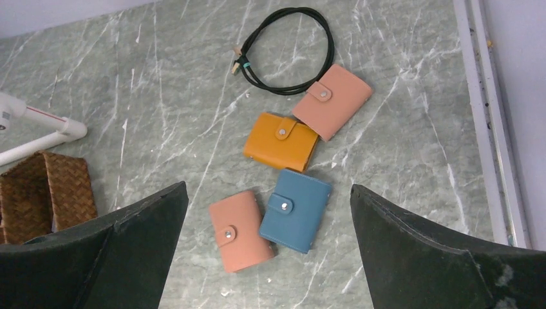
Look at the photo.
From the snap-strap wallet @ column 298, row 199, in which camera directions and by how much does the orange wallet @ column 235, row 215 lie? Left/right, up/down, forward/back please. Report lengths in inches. Left 3.6 inches, down 1.1 inches, forward 0.7 inches.
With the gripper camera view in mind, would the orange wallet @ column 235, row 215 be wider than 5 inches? No.
